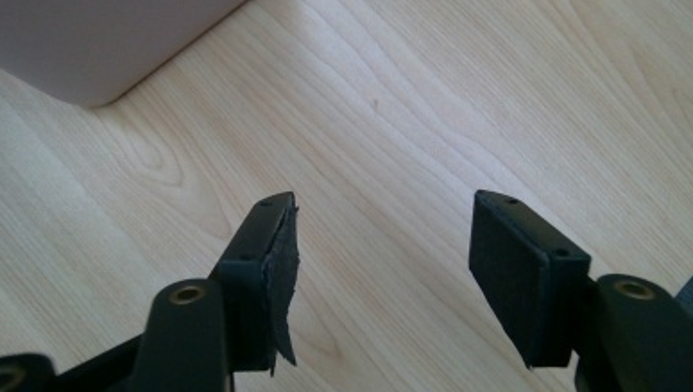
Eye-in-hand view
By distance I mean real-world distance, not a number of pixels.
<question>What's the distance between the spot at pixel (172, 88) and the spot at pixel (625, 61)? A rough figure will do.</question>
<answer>10 inches</answer>
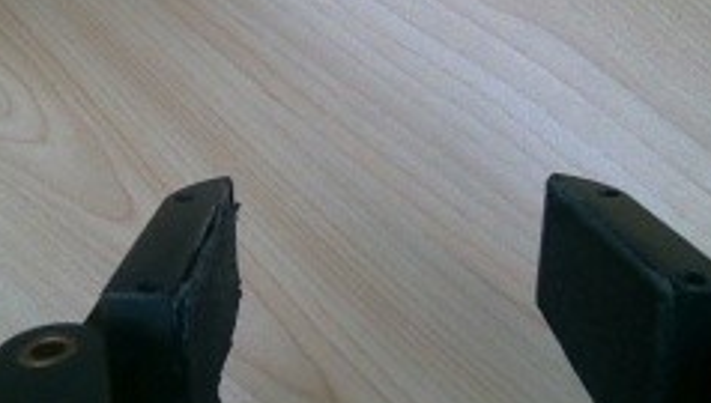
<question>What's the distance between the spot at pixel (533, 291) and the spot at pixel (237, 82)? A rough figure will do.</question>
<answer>4 inches</answer>
